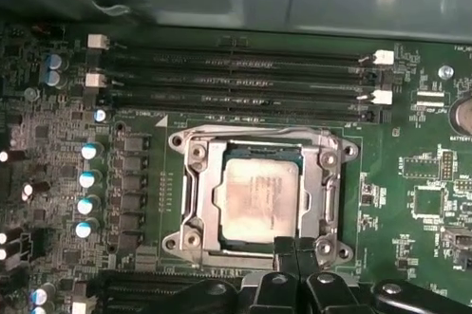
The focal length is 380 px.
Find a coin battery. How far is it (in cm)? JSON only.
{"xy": [471, 116], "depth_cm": 20.3}
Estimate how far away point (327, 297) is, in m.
0.103
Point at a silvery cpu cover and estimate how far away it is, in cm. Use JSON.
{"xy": [329, 195], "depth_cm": 19.8}
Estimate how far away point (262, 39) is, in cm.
20.8
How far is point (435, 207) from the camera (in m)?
0.206
